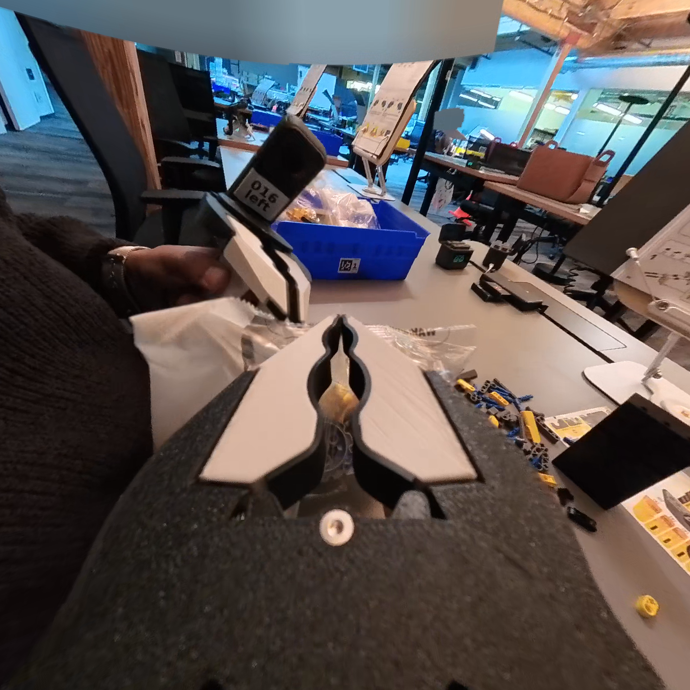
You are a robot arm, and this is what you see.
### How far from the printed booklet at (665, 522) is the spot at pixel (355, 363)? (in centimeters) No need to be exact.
The distance is about 39cm.

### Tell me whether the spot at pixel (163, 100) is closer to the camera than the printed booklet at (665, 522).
no

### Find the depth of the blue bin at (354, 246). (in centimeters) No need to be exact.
I'd say 51cm.

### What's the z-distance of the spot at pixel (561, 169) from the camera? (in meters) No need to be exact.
1.93m from the camera.

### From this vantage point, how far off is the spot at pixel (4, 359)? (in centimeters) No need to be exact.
Close to 13cm.

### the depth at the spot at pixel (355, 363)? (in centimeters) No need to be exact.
Around 10cm.

